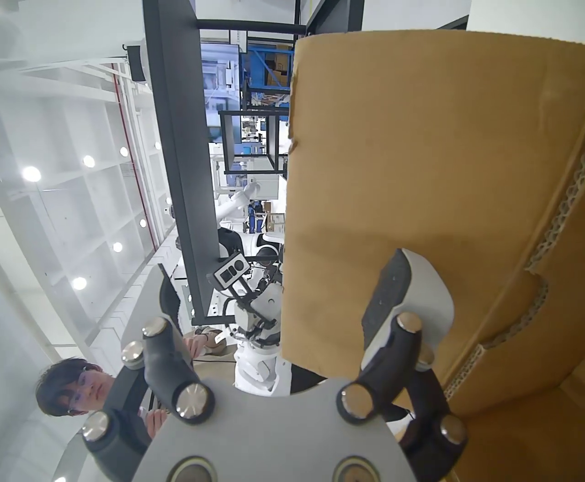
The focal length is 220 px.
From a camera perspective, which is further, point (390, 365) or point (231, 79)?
point (231, 79)

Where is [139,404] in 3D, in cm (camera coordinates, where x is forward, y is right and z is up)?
(7.0, -4.8, -5.3)

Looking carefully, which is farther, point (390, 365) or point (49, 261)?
point (49, 261)

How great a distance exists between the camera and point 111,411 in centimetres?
6.1

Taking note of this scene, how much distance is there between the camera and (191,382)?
63mm

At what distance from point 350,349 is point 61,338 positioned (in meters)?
4.207

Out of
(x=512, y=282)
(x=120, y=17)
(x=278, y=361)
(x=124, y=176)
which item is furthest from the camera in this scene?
(x=124, y=176)

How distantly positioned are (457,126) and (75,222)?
15.290 ft

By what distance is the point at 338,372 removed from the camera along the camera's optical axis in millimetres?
178

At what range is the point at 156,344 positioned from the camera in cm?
7.1

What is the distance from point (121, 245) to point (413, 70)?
5.373m

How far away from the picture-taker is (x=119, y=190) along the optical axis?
13.816 ft

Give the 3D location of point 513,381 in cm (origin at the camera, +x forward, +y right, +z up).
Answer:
(13.6, 15.7, -9.4)

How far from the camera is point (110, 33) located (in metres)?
2.266

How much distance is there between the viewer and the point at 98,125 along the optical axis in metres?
3.647

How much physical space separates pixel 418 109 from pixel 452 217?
0.051 meters

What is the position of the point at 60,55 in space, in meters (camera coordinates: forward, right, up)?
(2.241, -2.666, 2.246)

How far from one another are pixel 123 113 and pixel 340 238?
5.480m

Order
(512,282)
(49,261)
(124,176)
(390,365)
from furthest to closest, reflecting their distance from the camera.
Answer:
1. (124,176)
2. (49,261)
3. (512,282)
4. (390,365)

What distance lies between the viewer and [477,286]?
0.347 ft

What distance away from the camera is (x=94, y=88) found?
3.363m

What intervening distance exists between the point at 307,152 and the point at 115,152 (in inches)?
214.15

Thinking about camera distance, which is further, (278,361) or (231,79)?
(231,79)
